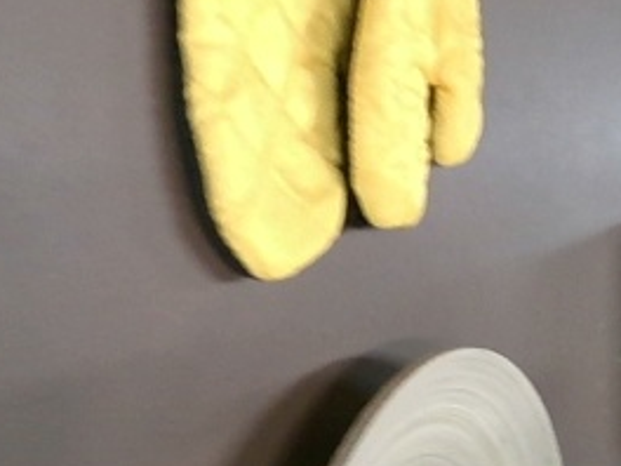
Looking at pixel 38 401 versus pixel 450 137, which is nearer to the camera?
pixel 38 401

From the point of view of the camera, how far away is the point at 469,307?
560 millimetres

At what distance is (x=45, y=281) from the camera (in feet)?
0.987

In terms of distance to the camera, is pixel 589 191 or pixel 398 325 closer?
pixel 398 325

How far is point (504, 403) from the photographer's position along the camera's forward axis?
50.8cm

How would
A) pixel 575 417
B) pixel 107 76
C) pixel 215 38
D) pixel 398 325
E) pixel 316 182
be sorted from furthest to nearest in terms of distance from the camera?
pixel 575 417, pixel 398 325, pixel 316 182, pixel 215 38, pixel 107 76

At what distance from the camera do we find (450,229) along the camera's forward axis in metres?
0.540

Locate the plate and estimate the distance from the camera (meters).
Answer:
(448,457), 0.484 meters

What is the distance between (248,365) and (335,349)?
6.6 centimetres

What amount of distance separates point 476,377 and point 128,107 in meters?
0.243

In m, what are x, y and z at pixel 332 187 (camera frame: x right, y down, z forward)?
(0.009, -0.021, 0.406)

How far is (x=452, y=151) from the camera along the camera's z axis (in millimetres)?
507

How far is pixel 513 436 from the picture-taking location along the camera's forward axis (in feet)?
1.728

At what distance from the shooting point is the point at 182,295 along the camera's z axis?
35.4cm

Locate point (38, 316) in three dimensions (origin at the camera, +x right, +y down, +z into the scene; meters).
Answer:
(-0.090, 0.028, 0.299)

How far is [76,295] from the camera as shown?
0.312m

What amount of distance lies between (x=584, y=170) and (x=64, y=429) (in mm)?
534

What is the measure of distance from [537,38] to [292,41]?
318 mm
